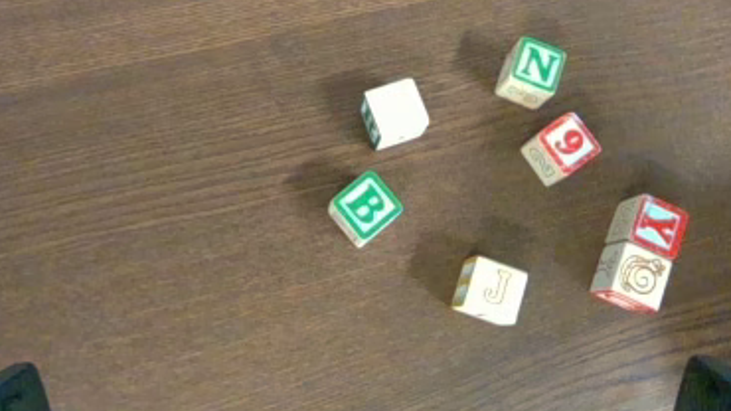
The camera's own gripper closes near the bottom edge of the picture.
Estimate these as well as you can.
Operator: Give the distance from the end effector fingertips to the pale block seen at 394,111. I need it in centimeters.
Robot: Approx. 29 cm
Operator: Distance from the jaw tips to the pale outlined cube seen at 530,76 along the approach axis? I need it in centimeters.
Robot: Approx. 31 cm
Operator: is the pale outlined cube seen at 530,76 on the gripper's right side
True or false?
Robot: True
